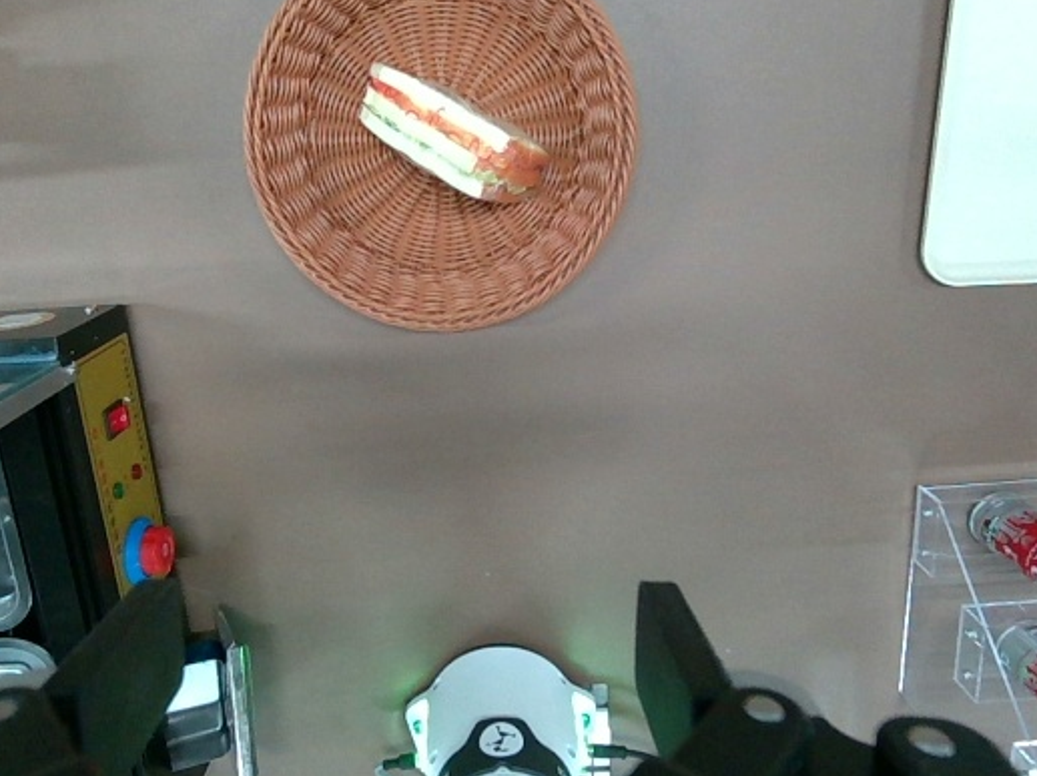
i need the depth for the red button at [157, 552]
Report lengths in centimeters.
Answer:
~64.8 centimeters
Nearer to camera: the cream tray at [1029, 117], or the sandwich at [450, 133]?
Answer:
The sandwich
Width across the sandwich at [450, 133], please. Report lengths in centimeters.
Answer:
~5.2 centimeters
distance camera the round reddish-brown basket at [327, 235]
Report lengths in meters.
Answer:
~0.628 meters
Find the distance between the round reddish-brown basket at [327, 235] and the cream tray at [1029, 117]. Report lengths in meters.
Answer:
~0.570 meters
